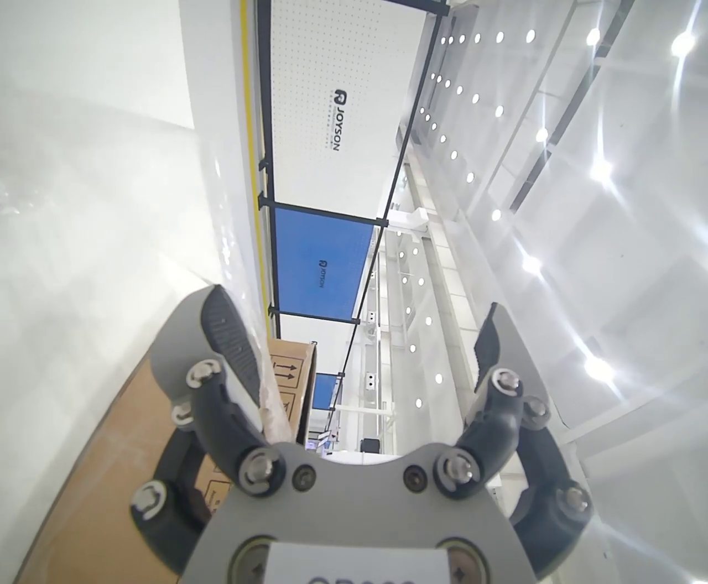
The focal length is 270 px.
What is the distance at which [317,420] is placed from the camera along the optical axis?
553.6 cm

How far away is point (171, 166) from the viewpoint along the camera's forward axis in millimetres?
244

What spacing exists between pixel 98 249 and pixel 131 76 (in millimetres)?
129

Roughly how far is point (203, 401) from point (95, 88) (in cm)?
22.1

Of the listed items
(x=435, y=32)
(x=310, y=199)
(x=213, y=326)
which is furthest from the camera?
(x=310, y=199)

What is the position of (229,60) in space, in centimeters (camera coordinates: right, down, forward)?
(-74.4, -130.7, 140.7)

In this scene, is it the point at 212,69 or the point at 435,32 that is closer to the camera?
the point at 212,69

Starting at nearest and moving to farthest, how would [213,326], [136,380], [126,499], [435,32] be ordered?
[213,326]
[126,499]
[136,380]
[435,32]

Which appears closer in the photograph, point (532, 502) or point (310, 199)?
point (532, 502)

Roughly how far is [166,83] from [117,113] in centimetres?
6.6

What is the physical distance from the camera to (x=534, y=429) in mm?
75

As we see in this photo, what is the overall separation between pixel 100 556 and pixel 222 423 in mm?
204

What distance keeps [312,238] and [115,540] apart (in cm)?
257.9

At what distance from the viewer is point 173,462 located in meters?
0.07

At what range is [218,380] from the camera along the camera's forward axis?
0.08 metres

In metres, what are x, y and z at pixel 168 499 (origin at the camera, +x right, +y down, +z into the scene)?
(-0.048, 0.052, 0.062)

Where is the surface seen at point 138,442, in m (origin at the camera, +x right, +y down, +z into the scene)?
(-0.178, 0.120, 0.199)

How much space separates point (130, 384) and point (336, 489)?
0.27 m

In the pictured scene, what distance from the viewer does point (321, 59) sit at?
5.419 ft

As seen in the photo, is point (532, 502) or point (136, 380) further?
point (136, 380)

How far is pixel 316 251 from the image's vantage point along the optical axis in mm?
2736

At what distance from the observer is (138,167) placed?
205 mm

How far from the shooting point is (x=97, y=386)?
0.20 meters
